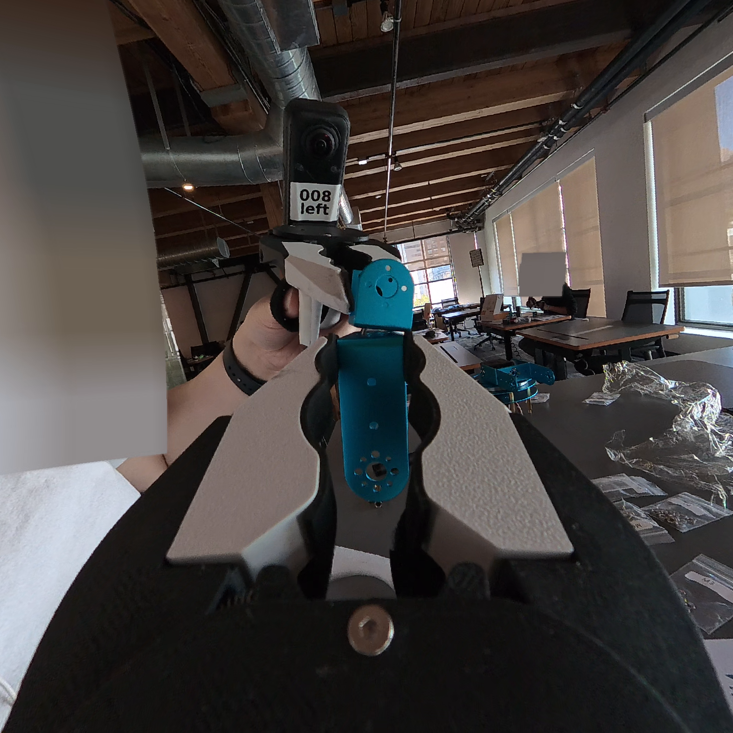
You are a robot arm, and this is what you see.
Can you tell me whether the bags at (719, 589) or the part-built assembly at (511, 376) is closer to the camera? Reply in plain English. The nearer to the camera, of the bags at (719, 589) and the part-built assembly at (511, 376), is the bags.
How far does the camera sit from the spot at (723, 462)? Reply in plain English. The distance between the lens and the spot at (723, 462) is 0.388 m.
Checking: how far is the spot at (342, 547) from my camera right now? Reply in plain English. The depth of the spot at (342, 547) is 0.369 m.
